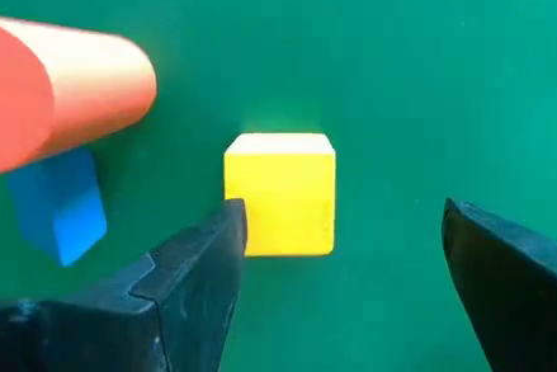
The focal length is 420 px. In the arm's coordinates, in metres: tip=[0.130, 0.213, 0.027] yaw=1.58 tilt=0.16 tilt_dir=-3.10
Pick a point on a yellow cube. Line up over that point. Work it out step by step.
Yellow cube: pixel (281, 194)
Spot straight below the gripper: (342, 181)
Offset right in the image ≈ -0.018 m
Offset up in the image ≈ 0.005 m (as if seen from straight overhead; perspective puts the point's pixel below the landing spot)
Image right, in the arm's axes = (cos(yaw), sin(yaw)) = (cos(1.58), sin(1.58)) = (-0.009, 1.000)
Image up, in the arm's axes = (-sin(yaw), cos(yaw)) = (-1.000, -0.009)
Move = offset right * image right + offset up * image up = -0.018 * (-0.009, 1.000) + 0.005 * (-1.000, -0.009) = (-0.005, -0.018) m
Goal = tip + move = (0.130, 0.213) + (-0.005, -0.018) = (0.125, 0.195) m
Length of the move = sqrt((-0.005)^2 + (-0.018)^2) = 0.019 m
Lined up already (within 0.02 m)? 0.019 < 0.02, so yes
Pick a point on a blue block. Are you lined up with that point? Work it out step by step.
Blue block: pixel (57, 206)
Spot straight below the gripper: (342, 181)
Offset right in the image ≈ -0.082 m
Offset up in the image ≈ 0.000 m
Image right, in the arm's axes = (cos(yaw), sin(yaw)) = (cos(1.58), sin(1.58)) = (-0.009, 1.000)
Image up, in the arm's axes = (-sin(yaw), cos(yaw)) = (-1.000, -0.009)
Move = offset right * image right + offset up * image up = -0.082 * (-0.009, 1.000) + 0.000 * (-1.000, -0.009) = (0.001, -0.082) m
Goal = tip + move = (0.130, 0.213) + (0.001, -0.082) = (0.131, 0.131) m
Length of the move = sqrt(0.001^2 + (-0.082)^2) = 0.082 m
Lined up (within 0.02 m)? 0.082 >= 0.02, so no
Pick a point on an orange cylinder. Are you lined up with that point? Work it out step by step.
Orange cylinder: pixel (23, 93)
Spot straight below the gripper: (342, 181)
Offset right in the image ≈ -0.062 m
Offset up in the image ≈ 0.035 m
Image right, in the arm's axes = (cos(yaw), sin(yaw)) = (cos(1.58), sin(1.58)) = (-0.009, 1.000)
Image up, in the arm's axes = (-sin(yaw), cos(yaw)) = (-1.000, -0.009)
Move = offset right * image right + offset up * image up = -0.062 * (-0.009, 1.000) + 0.035 * (-1.000, -0.009) = (-0.034, -0.062) m
Goal = tip + move = (0.130, 0.213) + (-0.034, -0.062) = (0.096, 0.151) m
Length of the move = sqrt((-0.034)^2 + (-0.062)^2) = 0.071 m
Lined up (within 0.02 m)? 0.071 >= 0.02, so no
